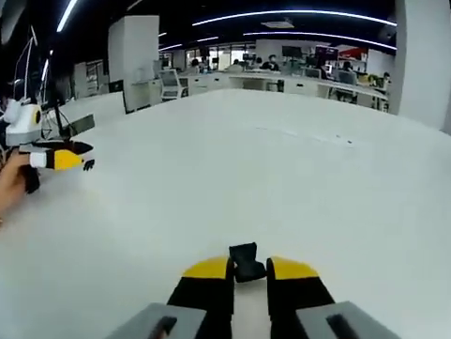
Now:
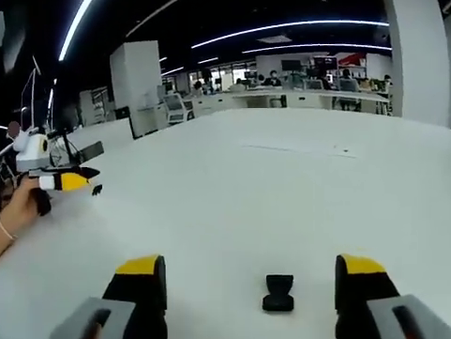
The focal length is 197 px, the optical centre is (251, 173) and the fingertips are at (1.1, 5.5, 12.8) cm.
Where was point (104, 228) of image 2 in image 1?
[95, 208]
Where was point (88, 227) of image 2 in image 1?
[77, 206]
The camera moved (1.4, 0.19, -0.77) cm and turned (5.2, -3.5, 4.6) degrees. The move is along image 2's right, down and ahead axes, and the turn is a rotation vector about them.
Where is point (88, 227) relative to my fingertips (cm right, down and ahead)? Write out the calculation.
Same point in image 1: (77, 206)
Lens distortion: too large to triangulate
Depth by eye ~ 18.7 cm
Right of the camera ~ -21.7 cm
Down from the camera ~ 7.2 cm
Offset = (right, down, depth) - fingertips = (-21.7, 7.2, 18.7) - (1.1, 5.5, 12.8) = (-22.8, 1.7, 5.9) cm
Between the fingers? no
